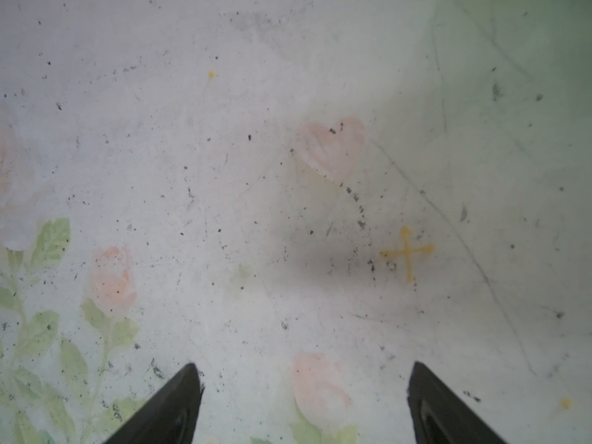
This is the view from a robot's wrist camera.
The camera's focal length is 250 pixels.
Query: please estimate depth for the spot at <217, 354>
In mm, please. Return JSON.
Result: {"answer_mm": 159}
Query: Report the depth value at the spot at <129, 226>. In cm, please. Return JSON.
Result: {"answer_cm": 17.6}
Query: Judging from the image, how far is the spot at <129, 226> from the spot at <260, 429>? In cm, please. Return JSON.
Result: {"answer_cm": 15.2}
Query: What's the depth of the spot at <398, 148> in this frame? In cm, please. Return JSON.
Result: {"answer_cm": 12.8}
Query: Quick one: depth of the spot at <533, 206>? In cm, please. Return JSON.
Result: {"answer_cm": 11.2}
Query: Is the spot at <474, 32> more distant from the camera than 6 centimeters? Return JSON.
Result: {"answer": true}
